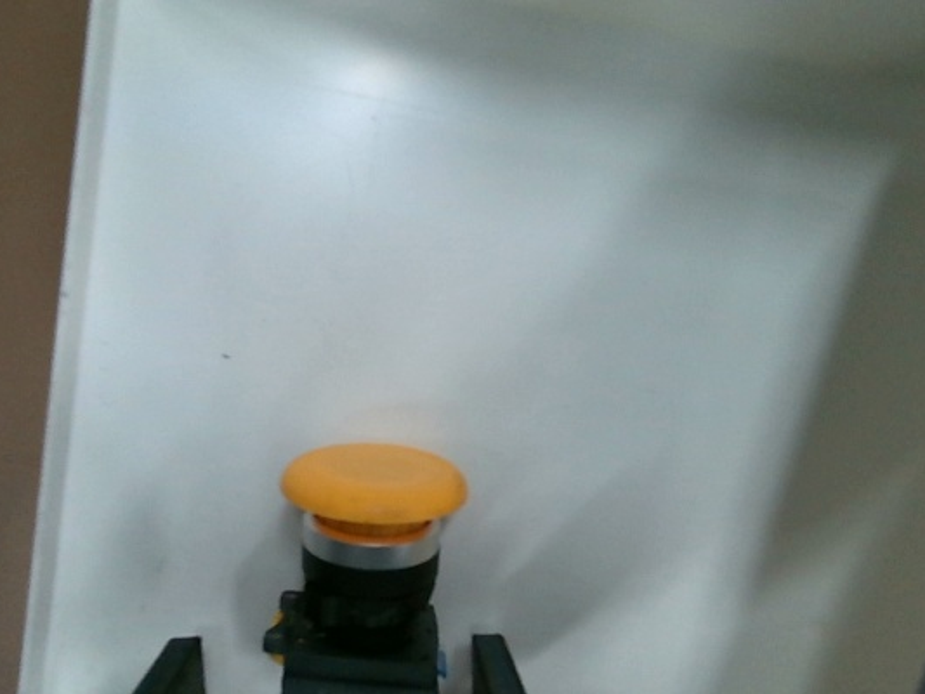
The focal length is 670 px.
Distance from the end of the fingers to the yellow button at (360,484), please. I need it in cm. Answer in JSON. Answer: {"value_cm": 5.1}
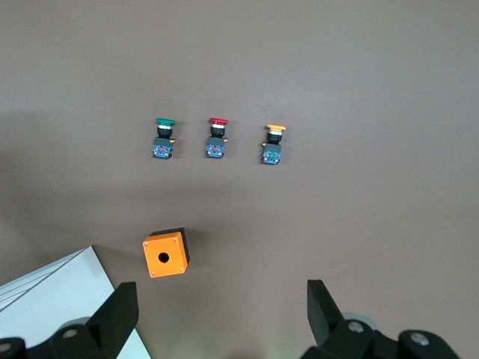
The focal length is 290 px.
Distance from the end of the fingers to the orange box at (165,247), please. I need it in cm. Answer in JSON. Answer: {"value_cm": 43.8}
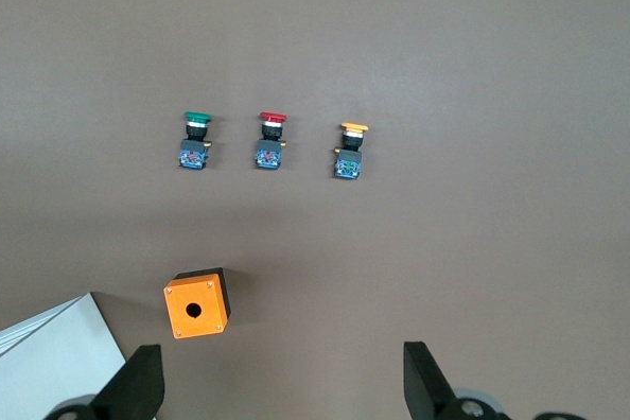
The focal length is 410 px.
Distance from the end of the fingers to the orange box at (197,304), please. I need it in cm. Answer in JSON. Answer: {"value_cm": 45.0}
